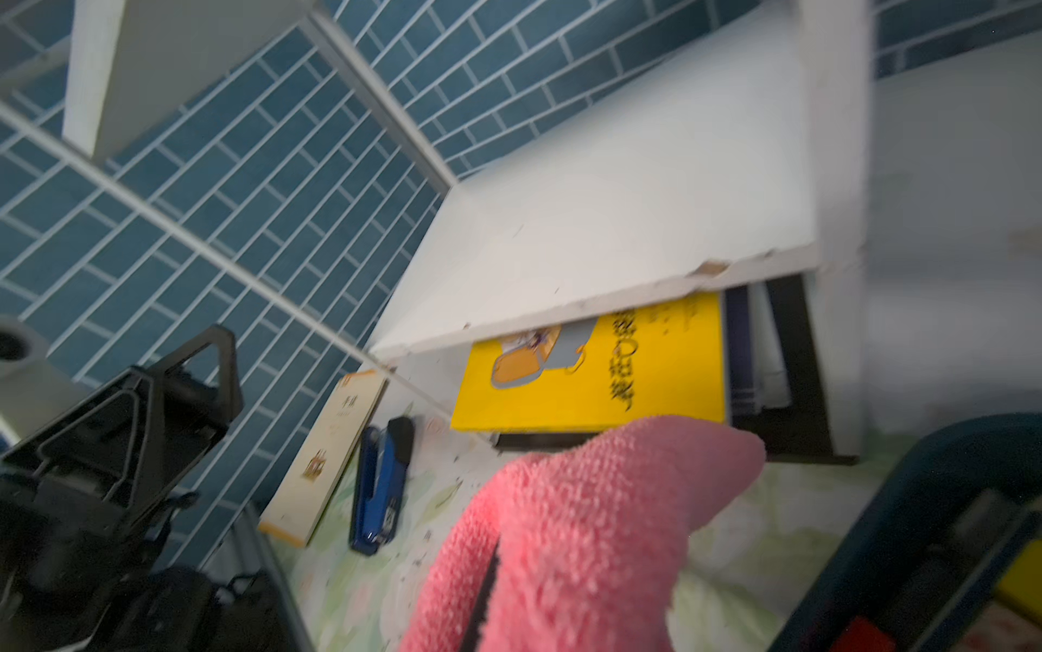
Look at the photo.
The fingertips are 20 cm off the table.
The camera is 29 cm above the table.
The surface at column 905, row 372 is 0 cm above the table.
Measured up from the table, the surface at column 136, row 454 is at 25 cm.
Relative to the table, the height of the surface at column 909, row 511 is 5 cm.
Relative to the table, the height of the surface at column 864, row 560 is 5 cm.
